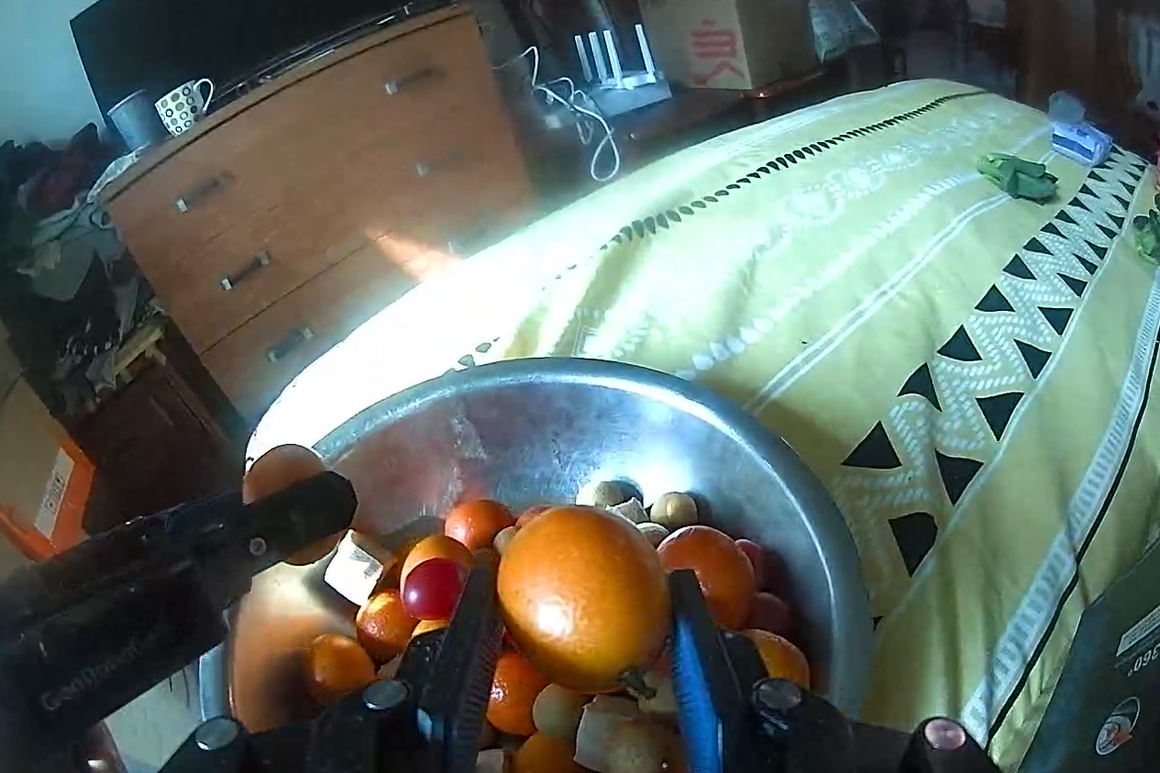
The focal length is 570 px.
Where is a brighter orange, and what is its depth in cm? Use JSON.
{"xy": [583, 596], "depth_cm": 9.8}
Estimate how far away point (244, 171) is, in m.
0.78
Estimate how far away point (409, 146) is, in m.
0.93
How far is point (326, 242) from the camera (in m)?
0.94
